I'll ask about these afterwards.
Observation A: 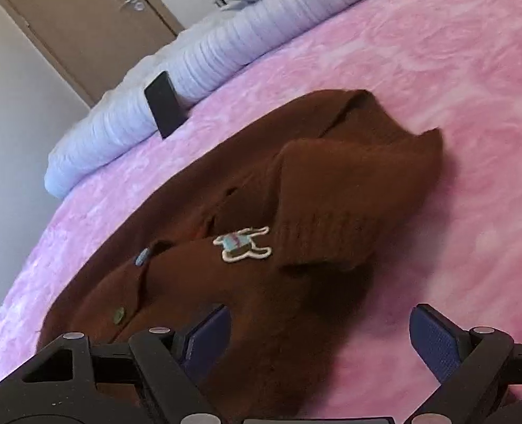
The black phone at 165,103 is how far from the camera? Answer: Measured from the camera, the black phone at 165,103 is 31.8 inches away.
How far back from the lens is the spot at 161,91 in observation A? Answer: The range from the camera to the spot at 161,91 in observation A is 32.2 inches.
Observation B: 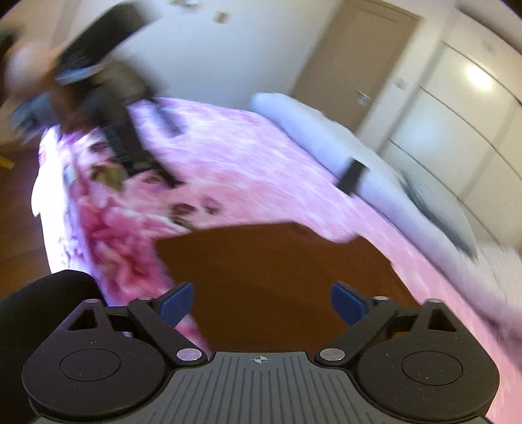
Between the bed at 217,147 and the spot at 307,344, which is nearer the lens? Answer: Depth-wise, of the spot at 307,344 and the bed at 217,147, the nearer is the spot at 307,344.
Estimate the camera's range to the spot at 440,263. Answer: From where the picture was taken, the spot at 440,263 is about 26.7 inches away.
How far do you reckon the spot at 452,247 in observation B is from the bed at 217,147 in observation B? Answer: The straight-line distance between the spot at 452,247 in observation B and the bed at 217,147 in observation B is 32.6 inches.
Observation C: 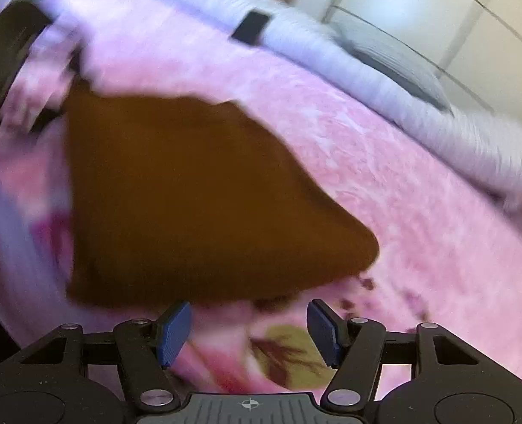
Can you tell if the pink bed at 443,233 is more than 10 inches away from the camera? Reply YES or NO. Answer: YES.
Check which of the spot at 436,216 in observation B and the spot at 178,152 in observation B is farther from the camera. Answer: Of the spot at 436,216 in observation B and the spot at 178,152 in observation B, the one with the larger depth is the spot at 436,216 in observation B.
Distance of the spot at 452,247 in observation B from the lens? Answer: Along the camera's viewing axis, the spot at 452,247 in observation B is 26.2 inches out.
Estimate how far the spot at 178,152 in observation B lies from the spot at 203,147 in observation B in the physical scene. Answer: The vector from the spot at 203,147 in observation B to the spot at 178,152 in observation B has a length of 3.5 inches.
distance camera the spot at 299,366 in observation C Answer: The spot at 299,366 in observation C is at a depth of 7.8 inches.
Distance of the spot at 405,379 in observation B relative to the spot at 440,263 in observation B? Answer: The direct distance between the spot at 440,263 in observation B and the spot at 405,379 in observation B works out to 34.1 inches.
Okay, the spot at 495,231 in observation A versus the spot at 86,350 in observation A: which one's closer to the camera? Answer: Measured from the camera, the closer of the spot at 495,231 in observation A and the spot at 86,350 in observation A is the spot at 86,350 in observation A.
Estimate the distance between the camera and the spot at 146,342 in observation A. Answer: The distance between the camera and the spot at 146,342 in observation A comes out to 3.5 inches.
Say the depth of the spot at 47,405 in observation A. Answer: The z-distance from the camera to the spot at 47,405 in observation A is 2.2 inches.
